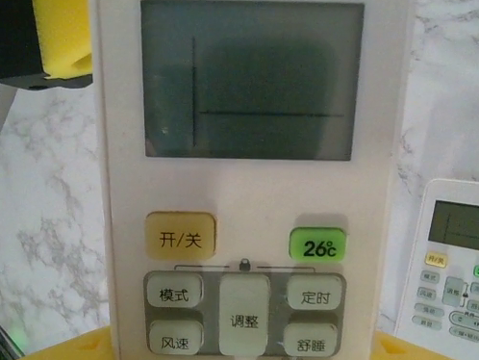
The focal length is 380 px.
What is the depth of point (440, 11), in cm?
28.1
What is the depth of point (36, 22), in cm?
10.0
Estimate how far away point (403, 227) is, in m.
0.263
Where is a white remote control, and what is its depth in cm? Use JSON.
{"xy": [251, 115], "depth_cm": 6.6}
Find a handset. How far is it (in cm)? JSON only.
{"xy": [466, 259], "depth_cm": 22.6}
